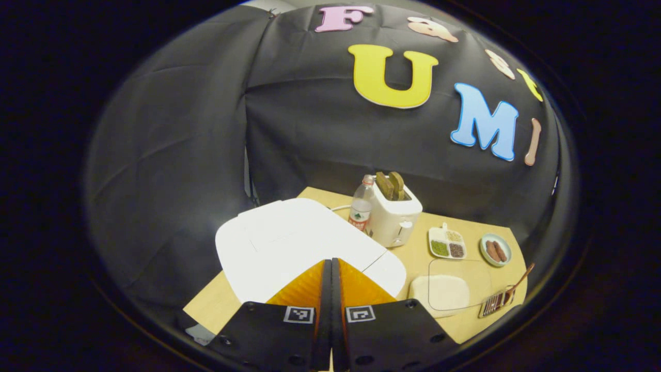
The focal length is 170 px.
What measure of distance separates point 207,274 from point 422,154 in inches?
48.18

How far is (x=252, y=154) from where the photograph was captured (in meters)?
0.799

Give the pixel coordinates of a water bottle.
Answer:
(361, 206)

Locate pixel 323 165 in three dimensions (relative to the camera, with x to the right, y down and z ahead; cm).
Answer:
(-2.7, -12.4, 73.6)

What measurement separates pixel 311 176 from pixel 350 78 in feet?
1.771

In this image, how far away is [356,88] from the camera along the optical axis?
0.517 m

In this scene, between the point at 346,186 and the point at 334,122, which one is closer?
the point at 334,122

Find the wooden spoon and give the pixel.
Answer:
(521,278)

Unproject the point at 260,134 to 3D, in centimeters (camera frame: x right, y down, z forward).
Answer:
(-34.0, -31.2, 72.0)

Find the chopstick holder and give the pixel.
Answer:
[494, 304]

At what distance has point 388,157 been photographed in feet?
2.072

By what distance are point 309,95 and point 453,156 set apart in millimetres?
660

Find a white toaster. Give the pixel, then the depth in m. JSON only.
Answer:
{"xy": [394, 217], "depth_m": 0.427}

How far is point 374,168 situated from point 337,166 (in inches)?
6.43

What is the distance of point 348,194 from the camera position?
0.783 m

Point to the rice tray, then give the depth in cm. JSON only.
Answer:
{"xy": [443, 292], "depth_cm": 28.8}

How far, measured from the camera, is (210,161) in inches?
22.19

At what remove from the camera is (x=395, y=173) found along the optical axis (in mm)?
528

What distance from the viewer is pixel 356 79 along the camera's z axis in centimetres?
49.5

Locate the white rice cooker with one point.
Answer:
(294, 239)

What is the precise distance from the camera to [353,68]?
1.537ft

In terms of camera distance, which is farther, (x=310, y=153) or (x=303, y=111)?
(x=310, y=153)

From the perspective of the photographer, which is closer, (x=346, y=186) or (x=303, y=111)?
(x=303, y=111)
